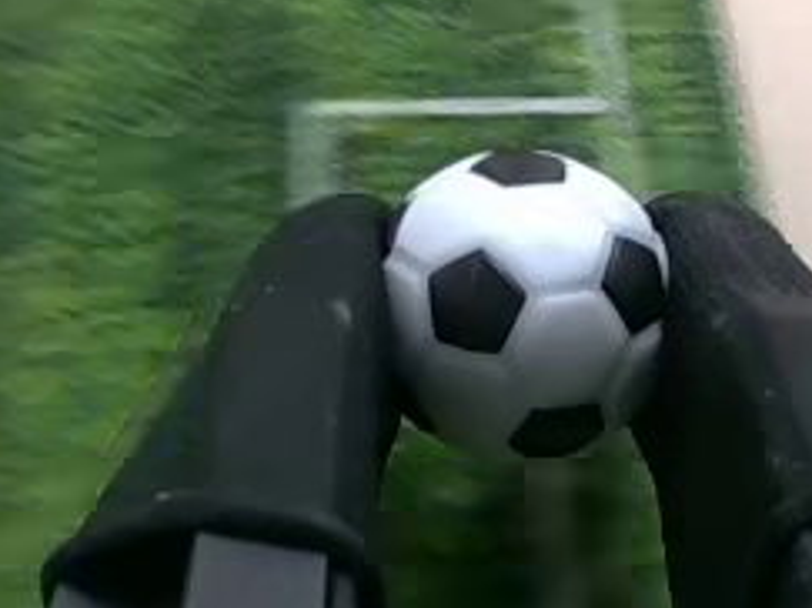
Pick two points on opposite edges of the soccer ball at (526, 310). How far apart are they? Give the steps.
Physical span: about 2.1 cm
Edges: (526, 152), (526, 456)
Apparent span = 456 - 152 = 304 px
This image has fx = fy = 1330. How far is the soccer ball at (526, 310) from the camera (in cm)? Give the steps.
Depth = focal length * physical span / apparent span = 1330 * 2.1 / 304 = 9.2 cm
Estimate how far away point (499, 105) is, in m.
0.13
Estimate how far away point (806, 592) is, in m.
0.06
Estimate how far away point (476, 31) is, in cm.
13.5
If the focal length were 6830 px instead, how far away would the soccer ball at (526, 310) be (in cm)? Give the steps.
Depth = focal length * physical span / apparent span = 6830 * 2.1 / 304 = 47.2 cm
